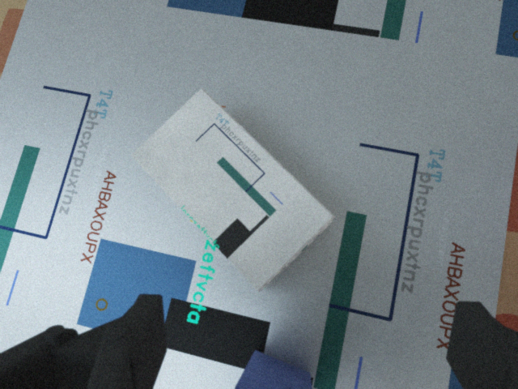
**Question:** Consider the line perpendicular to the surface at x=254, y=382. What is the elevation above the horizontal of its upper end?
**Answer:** 0 degrees.

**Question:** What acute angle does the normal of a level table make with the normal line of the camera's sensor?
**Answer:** 12 degrees.

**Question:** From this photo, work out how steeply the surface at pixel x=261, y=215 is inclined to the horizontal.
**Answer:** 0 degrees.

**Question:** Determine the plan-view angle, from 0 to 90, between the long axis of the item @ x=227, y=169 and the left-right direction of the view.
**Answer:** 46 degrees.

